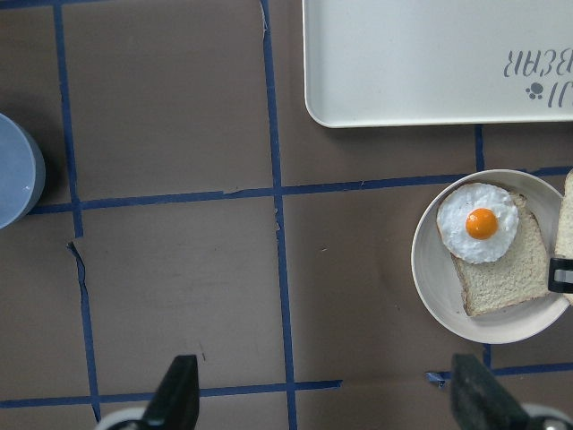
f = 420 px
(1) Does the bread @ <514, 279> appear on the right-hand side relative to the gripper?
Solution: yes
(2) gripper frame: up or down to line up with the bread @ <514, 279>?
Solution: down
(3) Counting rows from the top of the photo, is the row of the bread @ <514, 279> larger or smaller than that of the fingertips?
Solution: smaller
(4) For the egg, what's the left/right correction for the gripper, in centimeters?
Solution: 19 cm to the right
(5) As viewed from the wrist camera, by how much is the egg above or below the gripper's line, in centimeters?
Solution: 2 cm up
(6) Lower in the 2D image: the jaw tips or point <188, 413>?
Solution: point <188, 413>
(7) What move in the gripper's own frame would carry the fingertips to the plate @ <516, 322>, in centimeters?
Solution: 25 cm to the right, 10 cm down and 32 cm forward
